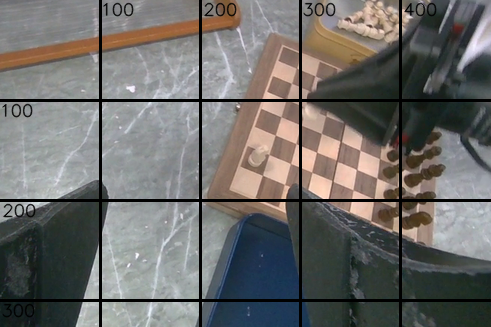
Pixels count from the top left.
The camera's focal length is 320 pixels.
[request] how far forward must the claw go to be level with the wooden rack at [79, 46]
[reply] 12.1 inches
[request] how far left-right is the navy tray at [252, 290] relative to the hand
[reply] 2.2 inches to the right
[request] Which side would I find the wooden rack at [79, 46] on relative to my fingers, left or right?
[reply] left
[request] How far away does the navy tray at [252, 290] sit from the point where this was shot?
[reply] 14.4 inches
